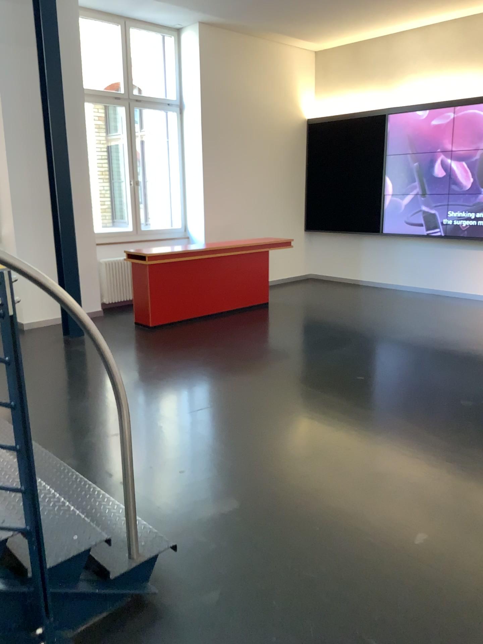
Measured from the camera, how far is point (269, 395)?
4238 mm

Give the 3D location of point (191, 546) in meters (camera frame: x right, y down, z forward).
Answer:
(-0.22, 1.05, 2.44)

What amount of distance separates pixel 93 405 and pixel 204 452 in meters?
1.26

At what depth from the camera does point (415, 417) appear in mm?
3818

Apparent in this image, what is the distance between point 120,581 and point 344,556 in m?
0.97

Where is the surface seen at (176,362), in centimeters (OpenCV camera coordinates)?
(-59, 43, 490)

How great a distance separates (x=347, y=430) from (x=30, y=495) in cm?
243

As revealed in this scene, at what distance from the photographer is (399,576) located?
224 centimetres

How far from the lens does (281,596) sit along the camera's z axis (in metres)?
2.14

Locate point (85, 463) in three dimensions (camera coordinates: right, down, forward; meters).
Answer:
(-0.88, 0.84, 3.06)

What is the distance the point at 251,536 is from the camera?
8.22 ft

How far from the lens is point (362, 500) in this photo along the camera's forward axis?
110 inches

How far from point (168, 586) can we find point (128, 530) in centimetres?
32

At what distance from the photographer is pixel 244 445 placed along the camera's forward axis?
342cm

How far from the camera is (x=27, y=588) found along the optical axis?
5.83 ft

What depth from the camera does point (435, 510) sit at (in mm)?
2699

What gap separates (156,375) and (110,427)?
93cm
